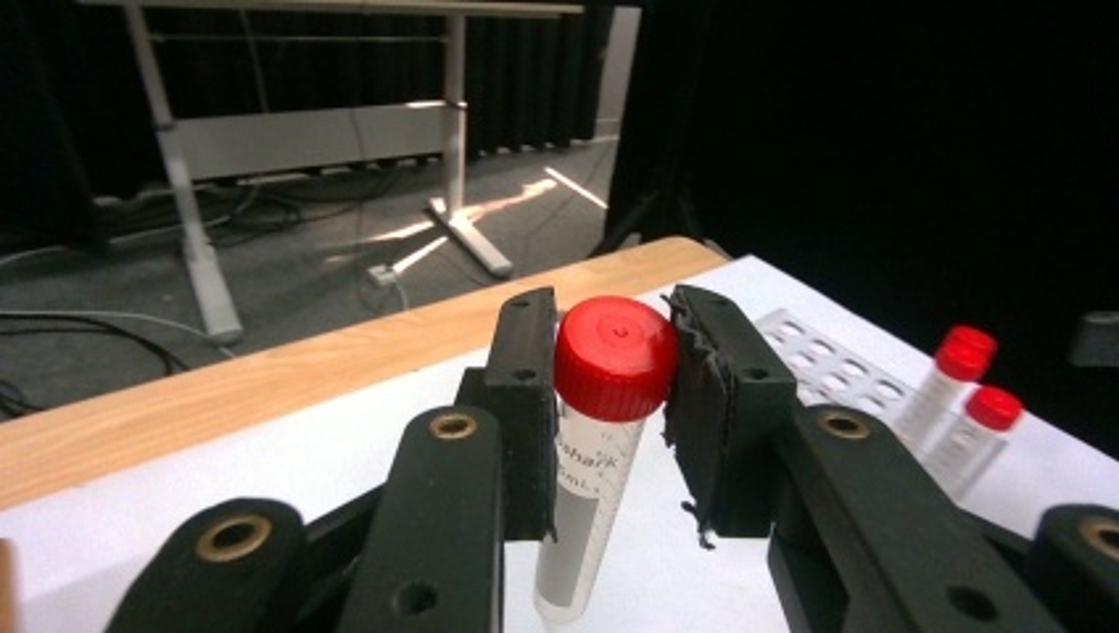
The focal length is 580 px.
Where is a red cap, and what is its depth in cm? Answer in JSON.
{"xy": [616, 341], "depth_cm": 8.7}
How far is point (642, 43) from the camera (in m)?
1.361
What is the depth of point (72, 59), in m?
1.516
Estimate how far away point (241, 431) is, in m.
0.378
